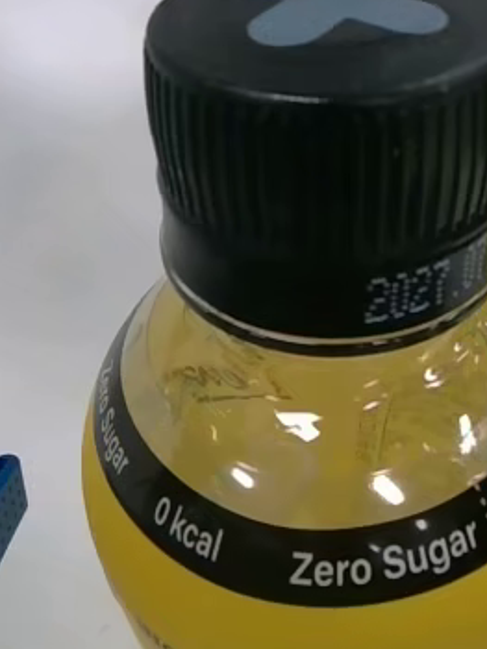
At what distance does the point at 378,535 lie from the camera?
0.305 feet

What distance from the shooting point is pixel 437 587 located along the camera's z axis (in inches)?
3.68

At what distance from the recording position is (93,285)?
35.0cm

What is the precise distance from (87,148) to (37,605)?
27.4 cm

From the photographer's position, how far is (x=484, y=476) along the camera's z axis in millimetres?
98

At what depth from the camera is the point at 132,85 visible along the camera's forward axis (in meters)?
0.486

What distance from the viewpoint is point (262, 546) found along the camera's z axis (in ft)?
0.312

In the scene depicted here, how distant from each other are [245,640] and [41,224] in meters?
0.322

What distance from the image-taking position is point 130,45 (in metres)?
0.530

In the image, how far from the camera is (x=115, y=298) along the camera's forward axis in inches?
13.48

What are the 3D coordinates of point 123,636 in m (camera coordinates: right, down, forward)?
(-0.037, 0.096, 0.236)

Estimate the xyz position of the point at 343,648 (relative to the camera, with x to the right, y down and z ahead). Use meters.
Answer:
(0.013, 0.040, 0.094)

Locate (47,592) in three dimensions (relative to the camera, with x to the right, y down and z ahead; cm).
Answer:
(-6.3, 8.6, 24.7)

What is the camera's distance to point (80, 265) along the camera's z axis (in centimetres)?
36.1
